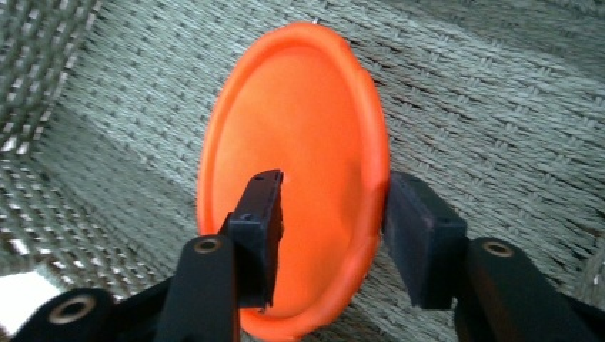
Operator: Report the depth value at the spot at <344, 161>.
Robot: ~13.1 cm
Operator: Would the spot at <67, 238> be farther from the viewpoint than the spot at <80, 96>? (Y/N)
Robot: N
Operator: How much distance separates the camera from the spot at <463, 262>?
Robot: ~6.9 cm
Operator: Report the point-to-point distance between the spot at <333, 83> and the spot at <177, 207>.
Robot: ~14.7 cm
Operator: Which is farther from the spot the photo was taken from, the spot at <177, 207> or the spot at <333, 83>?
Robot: The spot at <177, 207>
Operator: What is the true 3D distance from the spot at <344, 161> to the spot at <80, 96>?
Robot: ~25.0 cm
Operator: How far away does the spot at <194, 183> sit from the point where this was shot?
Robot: ~21.9 cm
